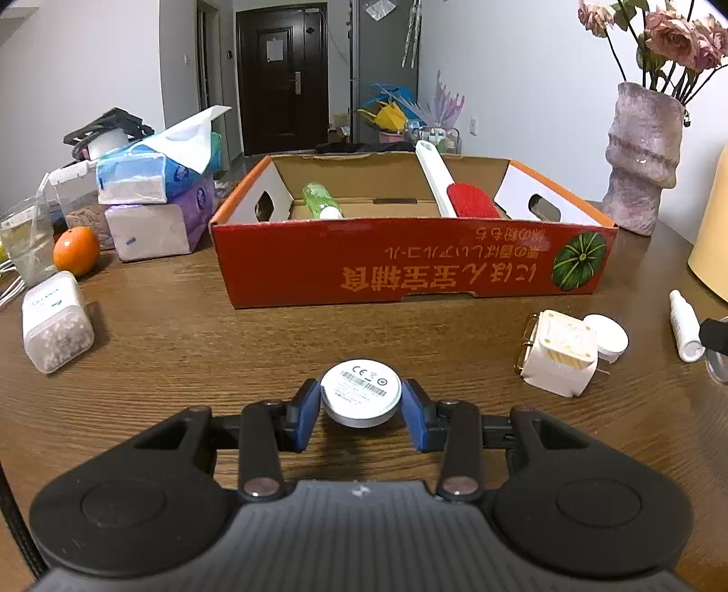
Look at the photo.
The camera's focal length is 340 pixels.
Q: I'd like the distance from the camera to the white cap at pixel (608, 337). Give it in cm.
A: 19.7 centimeters
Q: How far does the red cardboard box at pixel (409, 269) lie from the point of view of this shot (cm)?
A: 23.6 centimeters
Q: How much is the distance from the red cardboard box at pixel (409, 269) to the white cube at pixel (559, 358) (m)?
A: 0.118 meters
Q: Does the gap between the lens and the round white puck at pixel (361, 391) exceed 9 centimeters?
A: yes
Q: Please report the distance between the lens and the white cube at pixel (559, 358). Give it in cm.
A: 16.8 centimeters
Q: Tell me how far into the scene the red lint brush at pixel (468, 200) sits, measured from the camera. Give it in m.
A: 0.302 meters
